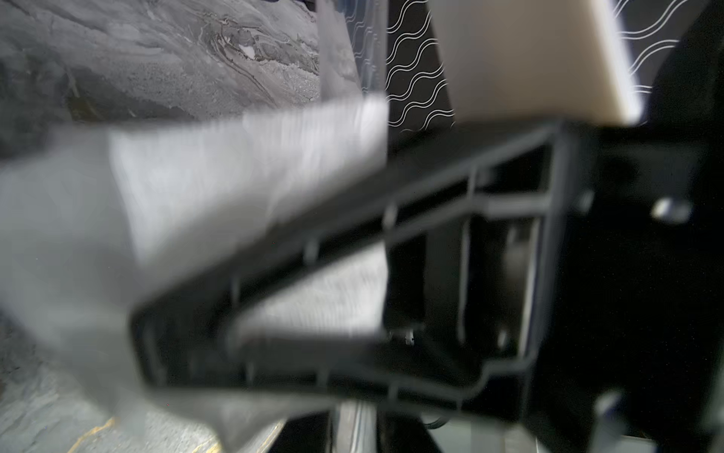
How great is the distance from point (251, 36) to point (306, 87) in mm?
90

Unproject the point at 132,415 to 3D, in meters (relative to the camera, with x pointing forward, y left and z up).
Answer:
(0.153, 0.135, -0.114)

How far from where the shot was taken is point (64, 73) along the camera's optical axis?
6.85 inches

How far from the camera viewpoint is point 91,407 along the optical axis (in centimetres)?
14.2

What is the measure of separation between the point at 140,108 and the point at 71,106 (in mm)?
40

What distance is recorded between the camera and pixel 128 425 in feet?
0.49

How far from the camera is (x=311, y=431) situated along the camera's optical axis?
61mm

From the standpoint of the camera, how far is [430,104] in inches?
21.84

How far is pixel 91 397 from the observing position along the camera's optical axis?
143 mm

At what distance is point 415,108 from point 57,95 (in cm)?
54.7

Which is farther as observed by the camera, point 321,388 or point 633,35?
point 633,35

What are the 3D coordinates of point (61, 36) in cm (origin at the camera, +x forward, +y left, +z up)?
(17.8, 20.9, 11.8)

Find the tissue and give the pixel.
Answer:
[234,176]

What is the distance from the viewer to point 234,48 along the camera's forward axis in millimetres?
299

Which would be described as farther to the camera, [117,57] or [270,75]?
[270,75]

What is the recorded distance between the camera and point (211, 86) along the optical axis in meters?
0.26

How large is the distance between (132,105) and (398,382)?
263 mm

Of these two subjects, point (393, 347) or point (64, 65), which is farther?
point (64, 65)
